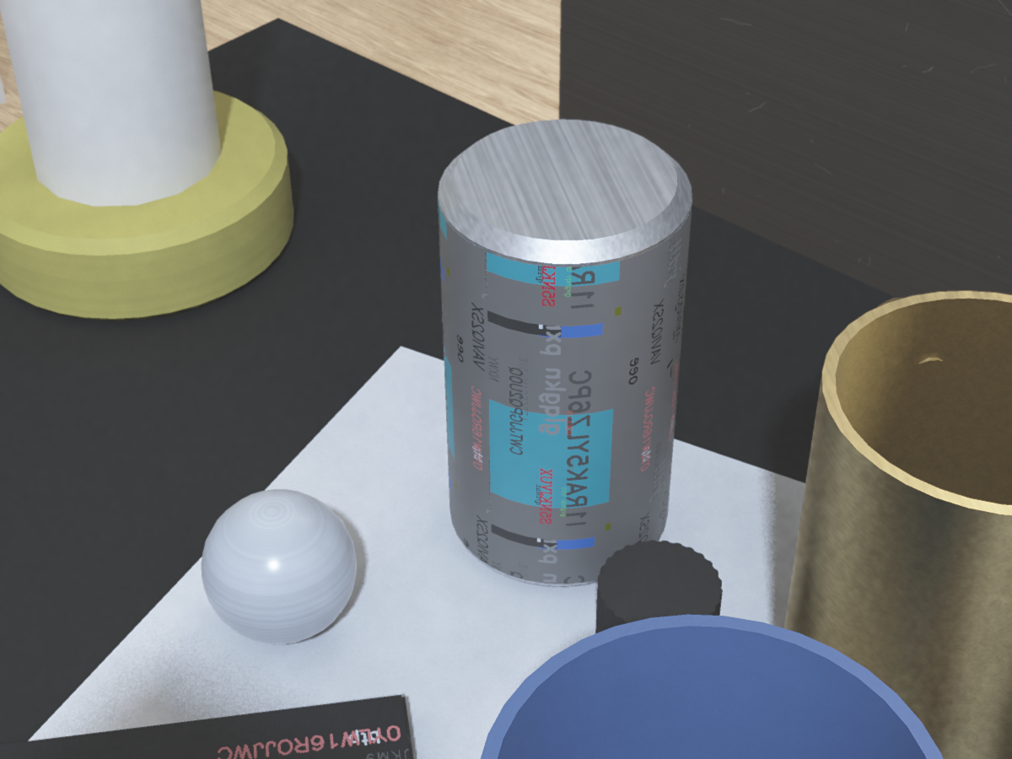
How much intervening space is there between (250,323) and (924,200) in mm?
401

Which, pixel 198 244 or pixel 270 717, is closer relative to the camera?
pixel 270 717

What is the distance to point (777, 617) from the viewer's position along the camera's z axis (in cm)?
47.3

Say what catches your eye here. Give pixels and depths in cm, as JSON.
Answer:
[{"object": "ball", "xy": [278, 567], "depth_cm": 43.9}, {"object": "can", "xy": [561, 343], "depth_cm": 42.0}]

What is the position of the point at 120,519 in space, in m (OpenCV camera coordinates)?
(-0.118, 0.043, 0.507)

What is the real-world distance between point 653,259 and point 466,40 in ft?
5.49

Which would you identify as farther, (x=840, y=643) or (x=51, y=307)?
(x=51, y=307)

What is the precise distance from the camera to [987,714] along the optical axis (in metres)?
0.38

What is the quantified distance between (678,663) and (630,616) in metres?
0.11

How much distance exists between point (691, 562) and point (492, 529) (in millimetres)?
58

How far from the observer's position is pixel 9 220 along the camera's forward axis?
1.876 feet

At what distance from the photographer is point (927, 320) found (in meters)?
0.40

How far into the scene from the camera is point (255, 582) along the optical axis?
439mm

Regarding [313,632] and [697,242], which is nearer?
[313,632]

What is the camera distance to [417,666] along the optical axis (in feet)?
1.51

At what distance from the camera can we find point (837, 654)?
0.32 metres

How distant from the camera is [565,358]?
0.42 m

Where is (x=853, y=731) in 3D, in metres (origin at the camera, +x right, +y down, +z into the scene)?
(0.067, 0.068, 0.318)
